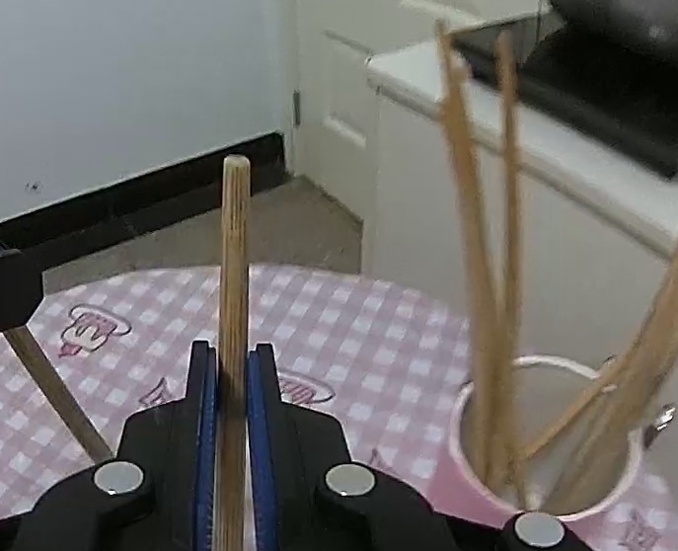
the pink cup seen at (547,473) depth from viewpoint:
26.2cm
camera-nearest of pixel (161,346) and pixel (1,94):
Pixel (161,346)
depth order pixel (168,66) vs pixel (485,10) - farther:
Pixel (168,66)
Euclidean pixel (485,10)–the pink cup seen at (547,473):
99.2cm
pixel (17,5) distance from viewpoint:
123.2cm
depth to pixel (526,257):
53.0cm
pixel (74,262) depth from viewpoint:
156.5cm
